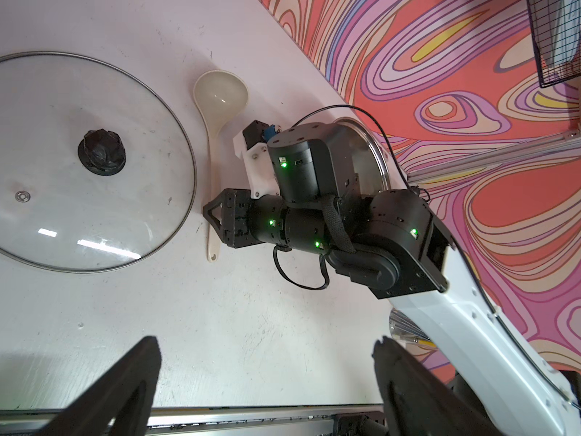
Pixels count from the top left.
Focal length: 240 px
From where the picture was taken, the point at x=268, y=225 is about 279mm away.
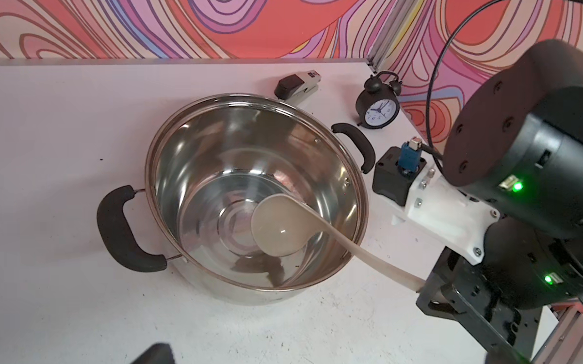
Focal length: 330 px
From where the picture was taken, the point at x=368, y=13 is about 791mm away.
